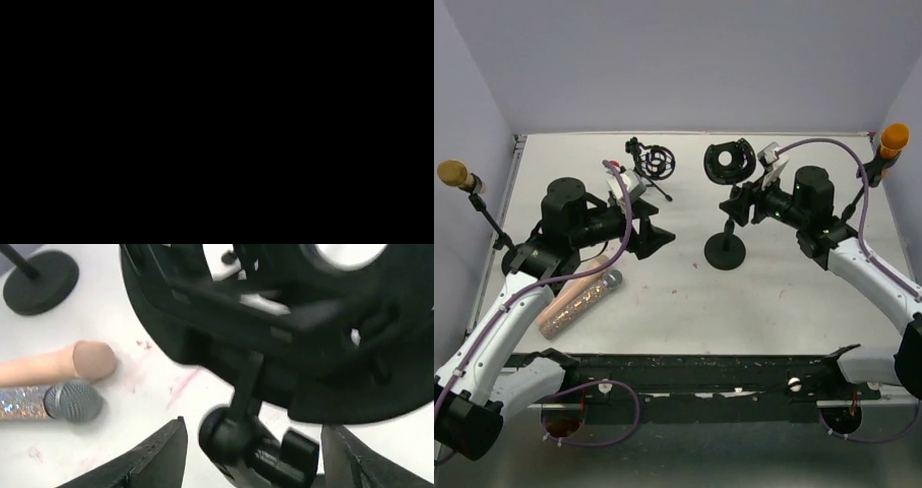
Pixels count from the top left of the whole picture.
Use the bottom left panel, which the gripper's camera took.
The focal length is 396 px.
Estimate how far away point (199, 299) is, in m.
0.106
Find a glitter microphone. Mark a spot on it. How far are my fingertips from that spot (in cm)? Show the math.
Where the fingertips would meet: at (253, 429), depth ~ 14.9 cm
Glitter microphone: at (6, 403), depth ~ 45.4 cm
Ahead = object depth - fingertip depth = 45.4 - 14.9 = 30.5 cm
Right of the fingertips ~ -30.1 cm
Down from the fingertips ~ 1.1 cm
Total distance = sqrt(ahead**2 + right**2 + down**2) = sqrt(30.5**2 + (-30.1)**2 + 1.1**2) = 42.9 cm
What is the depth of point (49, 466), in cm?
43.9
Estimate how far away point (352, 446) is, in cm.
11.3
